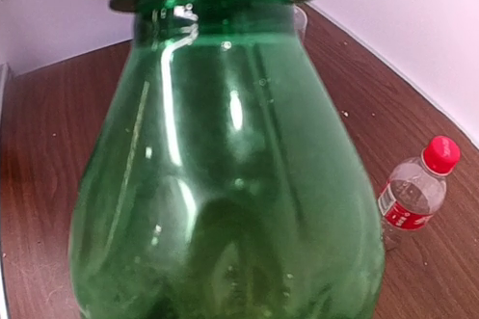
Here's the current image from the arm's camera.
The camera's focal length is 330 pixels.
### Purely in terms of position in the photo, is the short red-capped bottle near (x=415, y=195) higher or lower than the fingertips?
higher

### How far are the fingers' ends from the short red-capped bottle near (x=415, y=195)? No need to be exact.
approximately 23 centimeters

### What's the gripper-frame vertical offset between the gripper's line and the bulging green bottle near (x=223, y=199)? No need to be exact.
up: 6 centimeters

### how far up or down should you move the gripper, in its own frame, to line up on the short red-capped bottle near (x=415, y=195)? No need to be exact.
down: 8 centimeters

